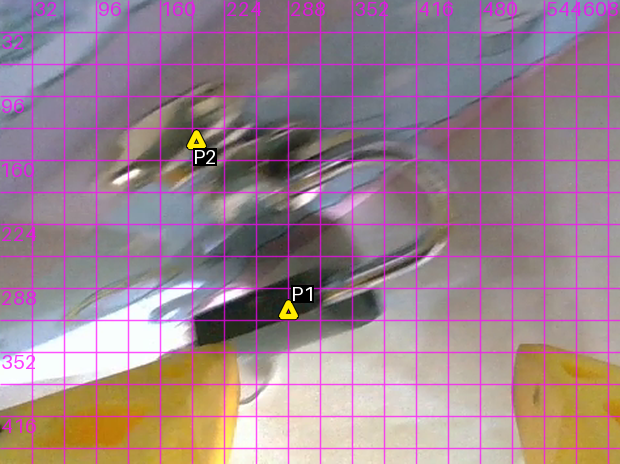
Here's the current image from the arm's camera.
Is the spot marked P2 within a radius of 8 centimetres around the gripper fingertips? yes
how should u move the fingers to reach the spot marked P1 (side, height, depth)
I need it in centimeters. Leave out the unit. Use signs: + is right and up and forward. (-1.6, 0.8, 0.8)
